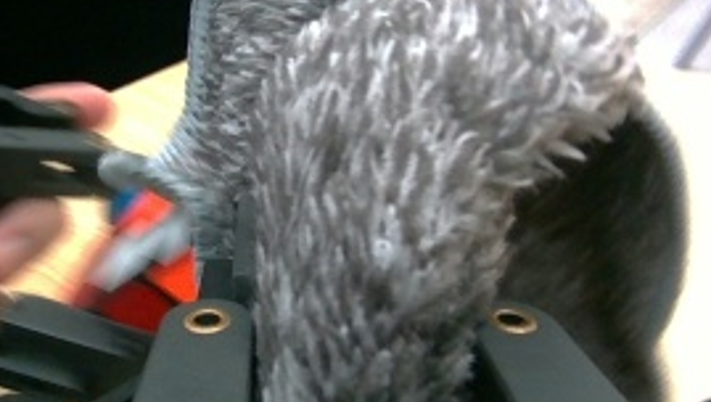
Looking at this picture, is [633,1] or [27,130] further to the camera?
[633,1]

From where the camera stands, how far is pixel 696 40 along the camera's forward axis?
64.44 inches

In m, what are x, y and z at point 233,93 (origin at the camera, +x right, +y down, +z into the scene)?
(-0.023, -0.020, 0.107)

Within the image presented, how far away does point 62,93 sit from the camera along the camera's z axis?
0.18m

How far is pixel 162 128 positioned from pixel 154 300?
1.116ft

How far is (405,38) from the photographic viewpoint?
0.07 meters

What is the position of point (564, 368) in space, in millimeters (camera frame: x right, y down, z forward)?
(24, 19, 70)

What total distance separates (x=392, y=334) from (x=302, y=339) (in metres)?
0.01

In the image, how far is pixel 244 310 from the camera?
7.5cm

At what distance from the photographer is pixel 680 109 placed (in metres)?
0.44

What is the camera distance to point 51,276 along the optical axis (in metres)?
0.31

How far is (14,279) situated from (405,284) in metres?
0.14

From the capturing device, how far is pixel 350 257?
67mm

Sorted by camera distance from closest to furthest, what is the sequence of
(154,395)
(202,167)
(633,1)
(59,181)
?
(154,395) < (202,167) < (59,181) < (633,1)

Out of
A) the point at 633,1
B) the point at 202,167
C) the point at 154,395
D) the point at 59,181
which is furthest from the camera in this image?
the point at 633,1

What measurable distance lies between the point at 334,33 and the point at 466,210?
28mm

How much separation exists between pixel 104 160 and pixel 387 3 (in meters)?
0.12

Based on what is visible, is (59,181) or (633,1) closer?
(59,181)

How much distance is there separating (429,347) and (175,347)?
0.098 feet

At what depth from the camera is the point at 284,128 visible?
73 mm

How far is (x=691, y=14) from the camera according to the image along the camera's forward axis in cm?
233.8

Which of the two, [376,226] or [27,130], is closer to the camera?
[376,226]

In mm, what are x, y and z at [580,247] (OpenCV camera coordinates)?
(41, 8, 112)
